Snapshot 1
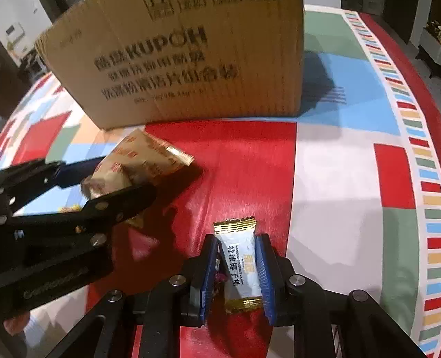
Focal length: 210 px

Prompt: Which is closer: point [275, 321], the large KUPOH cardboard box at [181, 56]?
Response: point [275, 321]

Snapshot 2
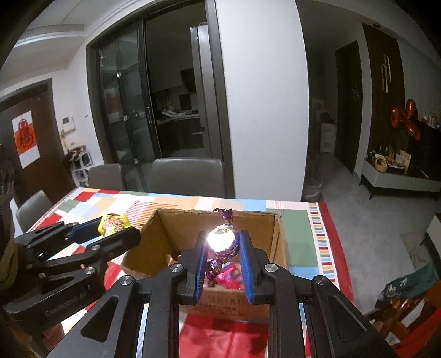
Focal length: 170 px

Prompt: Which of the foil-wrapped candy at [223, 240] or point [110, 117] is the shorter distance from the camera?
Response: the foil-wrapped candy at [223, 240]

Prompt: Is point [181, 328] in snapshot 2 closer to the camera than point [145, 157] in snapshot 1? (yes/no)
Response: no

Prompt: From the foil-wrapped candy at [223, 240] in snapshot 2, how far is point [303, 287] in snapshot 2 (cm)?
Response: 6.5 cm

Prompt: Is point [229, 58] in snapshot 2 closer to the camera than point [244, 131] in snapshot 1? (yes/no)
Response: no

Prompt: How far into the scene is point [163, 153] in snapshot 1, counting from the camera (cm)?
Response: 15.6 cm

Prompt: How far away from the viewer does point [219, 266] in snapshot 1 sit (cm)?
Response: 11.5 cm

